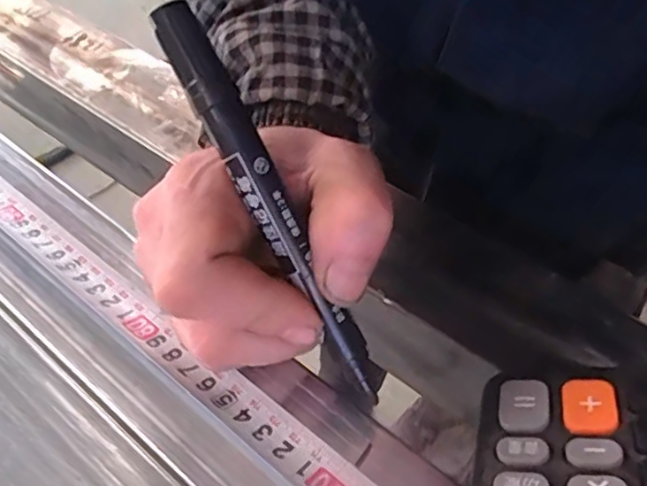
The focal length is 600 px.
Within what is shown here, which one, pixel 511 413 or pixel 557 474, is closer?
pixel 557 474

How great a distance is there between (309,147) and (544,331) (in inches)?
7.51

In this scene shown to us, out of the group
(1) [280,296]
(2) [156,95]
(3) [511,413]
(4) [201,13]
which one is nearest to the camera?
(1) [280,296]

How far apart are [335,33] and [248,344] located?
0.156m

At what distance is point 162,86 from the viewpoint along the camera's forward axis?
1.539 ft

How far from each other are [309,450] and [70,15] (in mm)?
485

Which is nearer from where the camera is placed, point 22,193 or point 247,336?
point 247,336

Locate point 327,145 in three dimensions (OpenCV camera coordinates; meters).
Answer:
(0.001, -0.034, 0.211)

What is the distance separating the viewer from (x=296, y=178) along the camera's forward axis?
206mm

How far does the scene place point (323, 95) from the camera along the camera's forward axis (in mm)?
250

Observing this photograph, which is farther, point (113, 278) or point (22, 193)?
point (22, 193)

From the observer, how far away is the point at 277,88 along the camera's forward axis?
24.6 cm

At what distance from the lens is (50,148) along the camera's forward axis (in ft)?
5.179

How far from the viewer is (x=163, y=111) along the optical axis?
44.7cm

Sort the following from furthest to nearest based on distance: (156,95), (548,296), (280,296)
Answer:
(156,95), (548,296), (280,296)

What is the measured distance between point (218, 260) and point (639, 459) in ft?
0.464

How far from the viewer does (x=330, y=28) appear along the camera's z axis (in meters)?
0.273

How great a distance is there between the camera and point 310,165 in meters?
0.207

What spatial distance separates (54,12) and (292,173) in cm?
44.8

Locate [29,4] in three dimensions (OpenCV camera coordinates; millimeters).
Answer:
(-270, -219, 555)

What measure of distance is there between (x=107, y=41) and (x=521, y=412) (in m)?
0.457

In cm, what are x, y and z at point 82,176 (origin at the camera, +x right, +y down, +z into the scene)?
(-62.5, -17.2, 156.9)

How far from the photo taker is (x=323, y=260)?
0.611 feet
